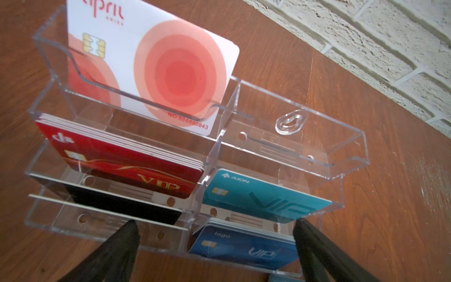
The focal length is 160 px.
If a waterline drawn on the image rose steadily from its bottom edge, which of the teal VIP card at <235, 192> or the blue card at <243, 247> would it reach first? Return JSON.
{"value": "the blue card"}
If you index the photo as a matrix with rows counted from the top, does the teal VIP card at <235, 192> sit in an earlier row than the blue card at <243, 247>? Return JSON.
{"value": "yes"}
